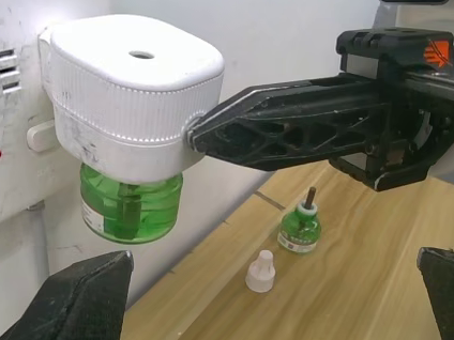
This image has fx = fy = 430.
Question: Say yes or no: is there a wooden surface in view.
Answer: Yes, there is.

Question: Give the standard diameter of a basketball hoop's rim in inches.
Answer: 18 inches

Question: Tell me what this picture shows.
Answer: A black robotic gripper is touching a white plug-in device with a green bottle attached, above a wooden surface holding another small green bottle and a pale cap.

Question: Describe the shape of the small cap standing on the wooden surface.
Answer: It is round with a wider base and narrows toward the top.

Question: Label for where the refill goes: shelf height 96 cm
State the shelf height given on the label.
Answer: 96 cm

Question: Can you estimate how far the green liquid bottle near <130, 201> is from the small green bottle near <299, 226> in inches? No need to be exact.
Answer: 12 inches

